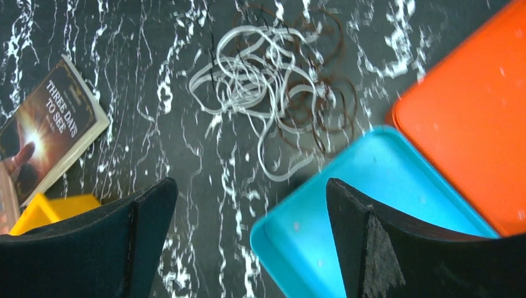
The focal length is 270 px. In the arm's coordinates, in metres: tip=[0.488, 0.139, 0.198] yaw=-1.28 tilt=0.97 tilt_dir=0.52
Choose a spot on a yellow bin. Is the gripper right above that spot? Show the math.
Yellow bin: pixel (46, 211)
Going straight down, the gripper lands at: (302, 174)
Offset right in the image ≈ -0.308 m
Offset up in the image ≈ -0.045 m
Image right, in the arm's axes = (cos(yaw), sin(yaw)) = (cos(-1.28), sin(-1.28)) = (0.287, -0.958)
Image up, in the arm's axes = (-sin(yaw), cos(yaw)) = (0.958, 0.287)
Move = offset right × image right + offset up × image up = -0.308 × (0.287, -0.958) + (-0.045) × (0.958, 0.287) = (-0.132, 0.282) m
Goal = tip + move = (0.488, 0.139) + (-0.132, 0.282) = (0.356, 0.421) m
Distance to move = √((-0.132)² + 0.282²) = 0.311 m
Lined up (within 0.02 m)? 0.311 ≥ 0.02, so no
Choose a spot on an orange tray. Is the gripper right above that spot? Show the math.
Orange tray: pixel (459, 113)
Going straight down, the gripper lands at: (302, 174)
Offset right in the image ≈ 0.162 m
Offset up in the image ≈ 0.062 m
Image right, in the arm's axes = (cos(yaw), sin(yaw)) = (cos(-1.28), sin(-1.28)) = (0.287, -0.958)
Image up, in the arm's axes = (-sin(yaw), cos(yaw)) = (0.958, 0.287)
Move = offset right × image right + offset up × image up = 0.162 × (0.287, -0.958) + 0.062 × (0.958, 0.287) = (0.106, -0.137) m
Goal = tip + move = (0.488, 0.139) + (0.106, -0.137) = (0.594, 0.002) m
Distance to move = √(0.106² + (-0.137)²) = 0.173 m
Lined up (within 0.02 m)? 0.173 ≥ 0.02, so no
